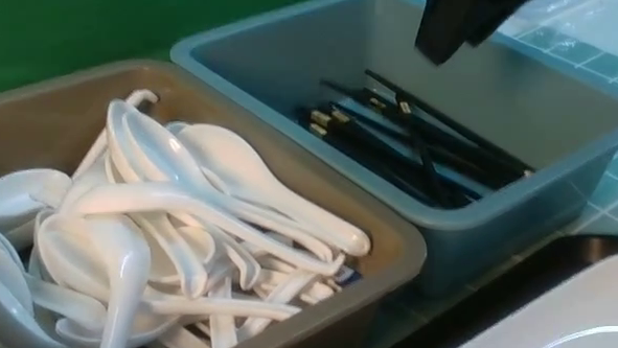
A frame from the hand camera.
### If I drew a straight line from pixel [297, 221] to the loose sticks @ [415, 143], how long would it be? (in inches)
8.8 inches

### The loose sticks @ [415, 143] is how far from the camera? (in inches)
29.5 inches

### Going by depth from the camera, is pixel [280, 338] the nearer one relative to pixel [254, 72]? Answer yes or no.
yes

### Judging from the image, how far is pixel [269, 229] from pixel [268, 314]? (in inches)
2.9 inches

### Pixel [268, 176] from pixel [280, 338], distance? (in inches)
6.2 inches

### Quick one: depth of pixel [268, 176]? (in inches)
23.2 inches

